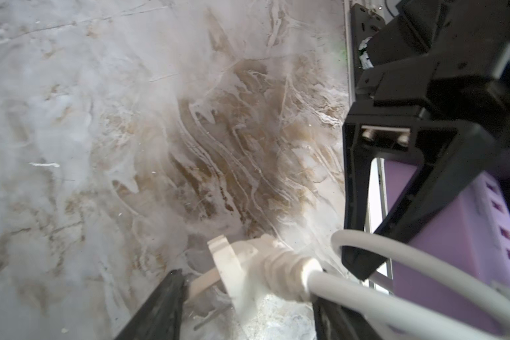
Distance, please: fingertips to the plug seen at (243,267).
=> 0.005 meters.
